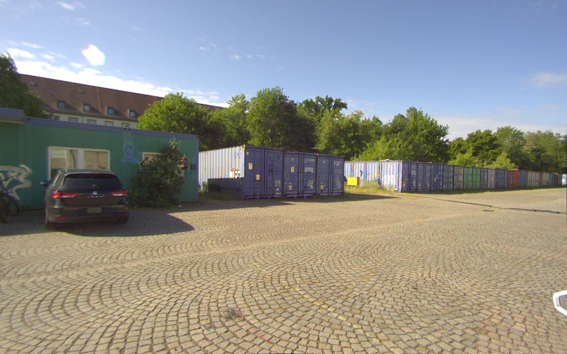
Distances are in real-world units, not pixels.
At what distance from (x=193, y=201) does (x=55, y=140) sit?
5.20 m

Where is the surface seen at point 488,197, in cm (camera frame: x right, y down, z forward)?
(1391, 119, 1995)

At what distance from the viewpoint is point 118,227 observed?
707cm

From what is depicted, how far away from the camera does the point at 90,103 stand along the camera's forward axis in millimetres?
59277

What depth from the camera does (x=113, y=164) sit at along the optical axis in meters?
11.3

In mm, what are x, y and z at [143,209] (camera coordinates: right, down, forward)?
(-4712, 979, 9648)

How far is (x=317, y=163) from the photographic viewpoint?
17.9m

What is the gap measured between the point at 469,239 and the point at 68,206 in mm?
9052

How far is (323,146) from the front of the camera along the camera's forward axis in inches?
2114

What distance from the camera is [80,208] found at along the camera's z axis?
6614 mm

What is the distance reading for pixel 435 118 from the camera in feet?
214

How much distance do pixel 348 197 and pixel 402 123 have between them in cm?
4801

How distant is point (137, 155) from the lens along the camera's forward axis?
38.9 ft

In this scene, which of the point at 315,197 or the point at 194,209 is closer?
the point at 194,209

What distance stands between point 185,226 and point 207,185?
32.8 ft

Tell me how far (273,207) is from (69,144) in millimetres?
7689

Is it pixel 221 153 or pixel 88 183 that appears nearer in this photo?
pixel 88 183

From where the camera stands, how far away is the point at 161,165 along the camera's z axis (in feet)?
37.9

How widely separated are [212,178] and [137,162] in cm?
576

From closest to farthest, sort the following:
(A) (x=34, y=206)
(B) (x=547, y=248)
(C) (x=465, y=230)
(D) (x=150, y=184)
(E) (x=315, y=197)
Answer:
(B) (x=547, y=248)
(C) (x=465, y=230)
(A) (x=34, y=206)
(D) (x=150, y=184)
(E) (x=315, y=197)

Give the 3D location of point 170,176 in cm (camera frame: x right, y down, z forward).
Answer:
(-441, -11, 1111)

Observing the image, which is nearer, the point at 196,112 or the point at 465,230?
the point at 465,230

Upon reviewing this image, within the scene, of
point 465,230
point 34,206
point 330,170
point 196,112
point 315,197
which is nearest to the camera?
point 465,230
